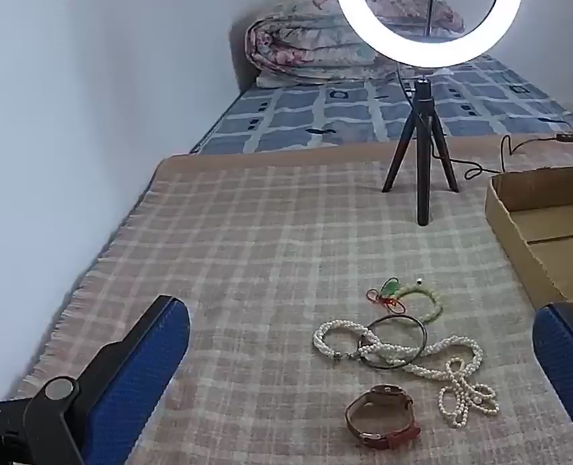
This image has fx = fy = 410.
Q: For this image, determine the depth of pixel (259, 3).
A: 161.9 cm
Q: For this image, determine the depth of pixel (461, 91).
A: 112.8 cm
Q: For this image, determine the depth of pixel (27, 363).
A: 43.9 cm
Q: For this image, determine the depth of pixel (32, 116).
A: 46.3 cm
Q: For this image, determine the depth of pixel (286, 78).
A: 134.7 cm
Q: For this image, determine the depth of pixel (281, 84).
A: 136.5 cm
